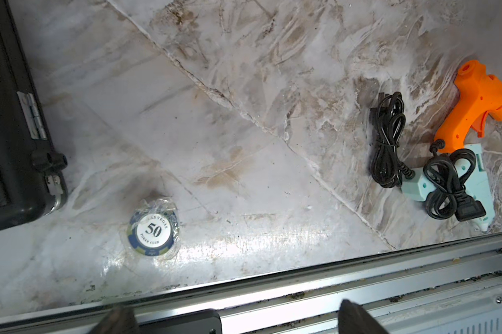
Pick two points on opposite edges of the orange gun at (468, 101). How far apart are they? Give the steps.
Real size ~ 7.6 cm
Edges: (456, 74), (483, 134)
Size in pixels = sqrt((483 - 456)**2 + (134 - 74)**2) = 66 px
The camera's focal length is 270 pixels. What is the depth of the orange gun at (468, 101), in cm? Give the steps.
Distance = focal length * real size / size in pixels = 270 * 7.6 / 66 = 31.1 cm
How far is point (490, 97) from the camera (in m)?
0.319
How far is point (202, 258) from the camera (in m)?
0.269
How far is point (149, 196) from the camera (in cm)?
25.3
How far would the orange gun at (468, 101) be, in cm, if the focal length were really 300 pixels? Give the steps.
Distance = focal length * real size / size in pixels = 300 * 7.6 / 66 = 34.5 cm
